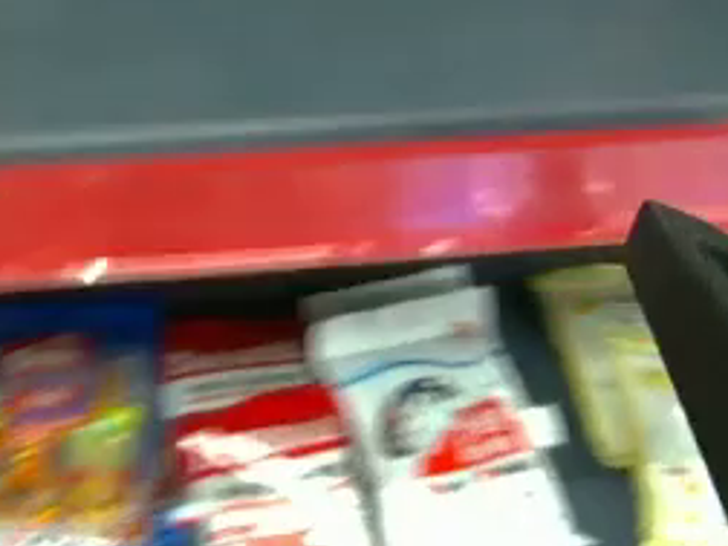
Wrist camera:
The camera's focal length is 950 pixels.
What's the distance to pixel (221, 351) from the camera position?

74.4 centimetres, roughly.

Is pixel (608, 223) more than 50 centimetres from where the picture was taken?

No.

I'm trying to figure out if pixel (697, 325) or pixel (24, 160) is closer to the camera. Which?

That would be pixel (697, 325).

